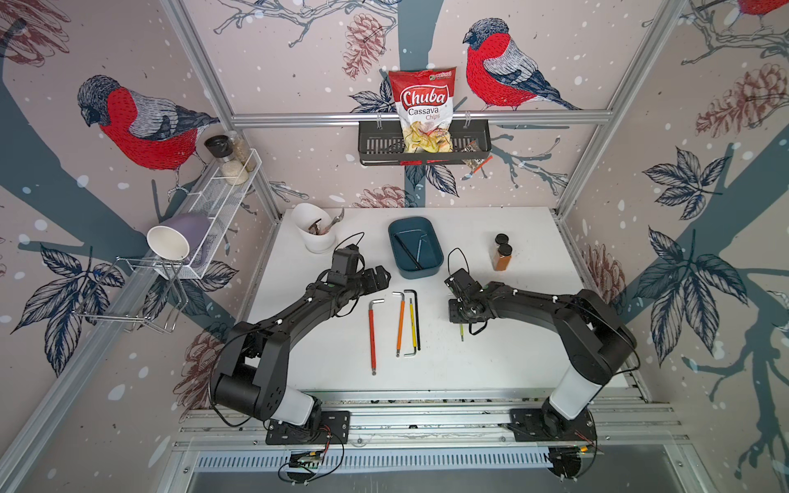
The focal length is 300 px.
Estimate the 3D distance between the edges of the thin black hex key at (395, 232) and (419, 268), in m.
0.177
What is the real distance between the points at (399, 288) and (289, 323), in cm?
55.2
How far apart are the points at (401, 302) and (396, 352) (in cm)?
16.0
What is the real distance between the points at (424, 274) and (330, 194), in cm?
51.6
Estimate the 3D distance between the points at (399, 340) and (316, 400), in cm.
29.6
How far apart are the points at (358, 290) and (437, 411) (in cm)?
37.9
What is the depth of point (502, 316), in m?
0.645
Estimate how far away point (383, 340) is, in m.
0.892
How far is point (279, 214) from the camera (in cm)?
126.5
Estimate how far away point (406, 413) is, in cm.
78.1
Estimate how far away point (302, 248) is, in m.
1.110
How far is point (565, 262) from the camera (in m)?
1.085
